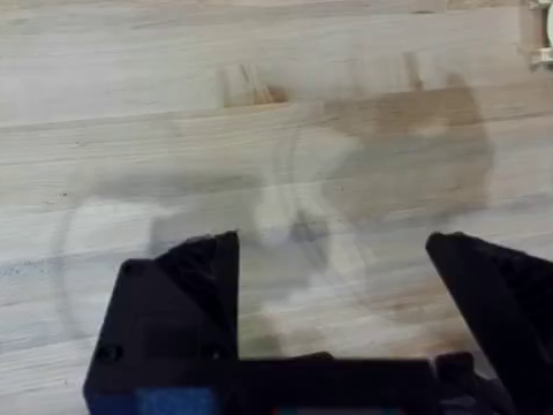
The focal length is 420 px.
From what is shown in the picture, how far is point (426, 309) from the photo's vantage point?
20.39 inches

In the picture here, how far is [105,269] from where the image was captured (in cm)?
43.0

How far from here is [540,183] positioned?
1.815ft

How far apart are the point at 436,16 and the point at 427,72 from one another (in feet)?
0.217

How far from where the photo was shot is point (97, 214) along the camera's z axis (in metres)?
0.428

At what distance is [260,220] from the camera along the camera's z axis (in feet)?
1.540

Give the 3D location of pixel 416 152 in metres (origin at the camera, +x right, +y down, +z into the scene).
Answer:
(0.164, -0.064, 0.513)

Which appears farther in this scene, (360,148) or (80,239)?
(360,148)

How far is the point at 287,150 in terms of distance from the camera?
1.562 ft

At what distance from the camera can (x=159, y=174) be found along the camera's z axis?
44.3 centimetres

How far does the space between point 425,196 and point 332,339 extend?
0.201 m

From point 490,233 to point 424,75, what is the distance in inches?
8.16

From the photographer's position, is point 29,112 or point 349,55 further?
point 349,55

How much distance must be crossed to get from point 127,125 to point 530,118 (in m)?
0.484

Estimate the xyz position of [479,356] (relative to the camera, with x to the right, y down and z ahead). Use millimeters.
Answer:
(247, 182, 535)

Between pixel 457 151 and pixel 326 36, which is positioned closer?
pixel 326 36

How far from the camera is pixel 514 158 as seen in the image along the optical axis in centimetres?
54.4

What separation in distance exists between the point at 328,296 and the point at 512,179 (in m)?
0.271

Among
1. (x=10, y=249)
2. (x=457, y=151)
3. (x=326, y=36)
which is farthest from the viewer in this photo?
(x=457, y=151)

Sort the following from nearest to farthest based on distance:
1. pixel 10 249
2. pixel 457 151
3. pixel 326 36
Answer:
pixel 10 249
pixel 326 36
pixel 457 151

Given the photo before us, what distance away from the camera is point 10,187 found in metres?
0.407

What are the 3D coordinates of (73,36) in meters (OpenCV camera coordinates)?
(-0.211, -0.178, 0.421)

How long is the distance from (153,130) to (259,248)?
17.3cm
